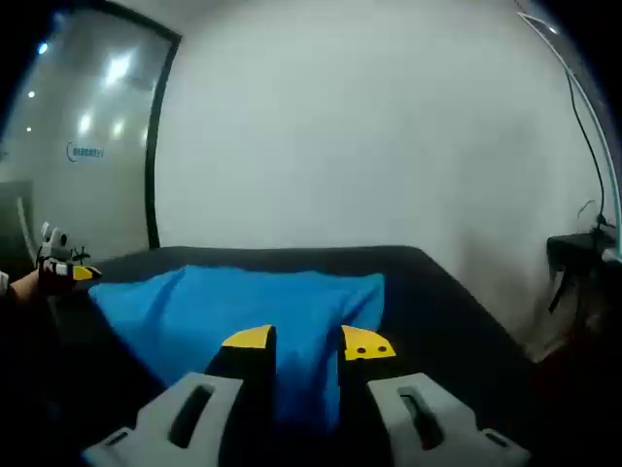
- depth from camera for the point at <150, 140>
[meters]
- 0.858 metres
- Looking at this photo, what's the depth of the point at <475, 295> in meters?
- 0.578 metres
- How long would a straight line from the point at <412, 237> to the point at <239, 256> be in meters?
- 0.577 metres
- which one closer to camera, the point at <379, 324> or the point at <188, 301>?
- The point at <379, 324>
